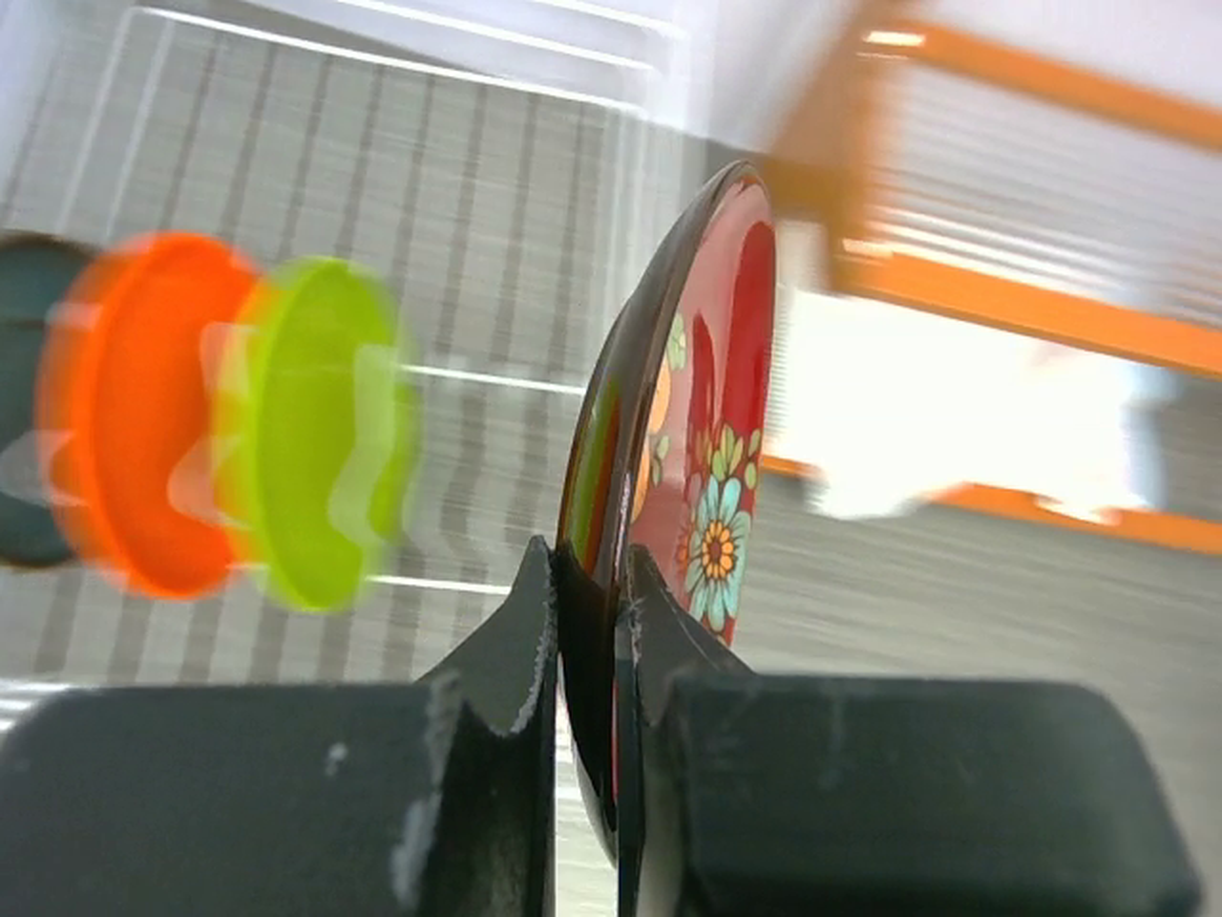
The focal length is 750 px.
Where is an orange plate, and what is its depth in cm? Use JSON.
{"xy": [121, 386], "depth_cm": 27.6}
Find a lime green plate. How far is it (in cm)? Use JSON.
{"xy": [316, 415], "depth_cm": 31.5}
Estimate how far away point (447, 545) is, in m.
0.394
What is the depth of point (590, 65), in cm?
44.3
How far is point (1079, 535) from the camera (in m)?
0.485
